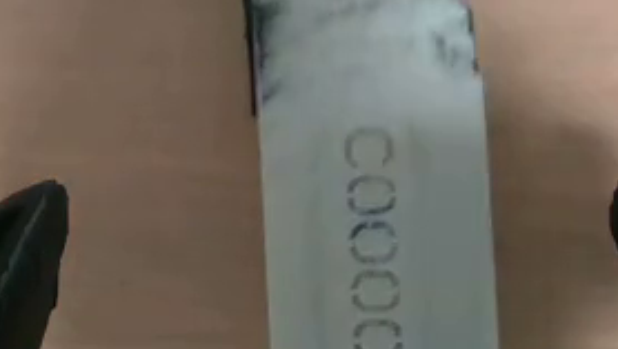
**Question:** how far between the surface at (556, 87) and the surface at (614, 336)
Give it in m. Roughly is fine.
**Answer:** about 0.05 m

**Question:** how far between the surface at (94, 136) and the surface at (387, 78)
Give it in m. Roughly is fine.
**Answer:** about 0.06 m

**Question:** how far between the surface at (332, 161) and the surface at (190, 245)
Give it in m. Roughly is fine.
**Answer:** about 0.03 m

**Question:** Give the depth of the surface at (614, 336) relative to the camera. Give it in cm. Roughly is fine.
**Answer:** about 14 cm

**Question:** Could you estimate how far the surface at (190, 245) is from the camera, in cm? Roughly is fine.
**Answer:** about 15 cm

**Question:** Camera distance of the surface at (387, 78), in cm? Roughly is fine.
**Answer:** about 14 cm

